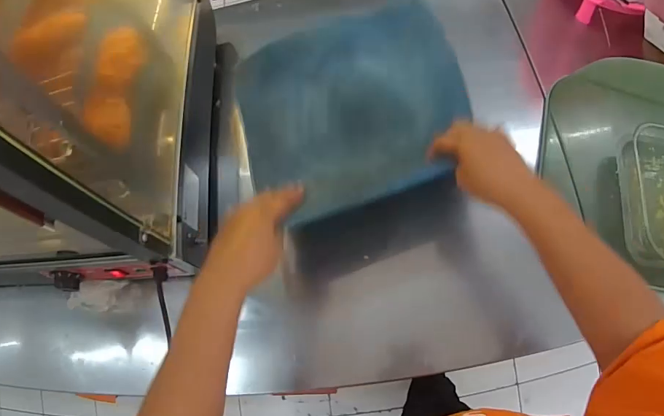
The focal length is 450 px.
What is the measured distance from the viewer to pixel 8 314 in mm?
1235

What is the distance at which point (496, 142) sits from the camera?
0.44 m

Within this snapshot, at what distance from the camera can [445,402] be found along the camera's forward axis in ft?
3.76

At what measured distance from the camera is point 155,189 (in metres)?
0.52

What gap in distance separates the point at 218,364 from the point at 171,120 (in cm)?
33.4

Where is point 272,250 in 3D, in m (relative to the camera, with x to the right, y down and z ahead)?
(-0.061, 0.044, 0.457)

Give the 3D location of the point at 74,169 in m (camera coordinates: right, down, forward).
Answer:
(-0.245, -0.035, 0.375)

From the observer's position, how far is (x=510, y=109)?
679 millimetres

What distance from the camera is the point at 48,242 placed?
0.71 metres

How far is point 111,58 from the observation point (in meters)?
0.49

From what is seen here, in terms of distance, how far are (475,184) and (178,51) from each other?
1.447 feet

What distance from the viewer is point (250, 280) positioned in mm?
422

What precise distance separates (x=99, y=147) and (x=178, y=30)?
10.86 inches

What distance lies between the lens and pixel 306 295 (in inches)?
28.31

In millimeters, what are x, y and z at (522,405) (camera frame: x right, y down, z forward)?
(589, 618, 1205)
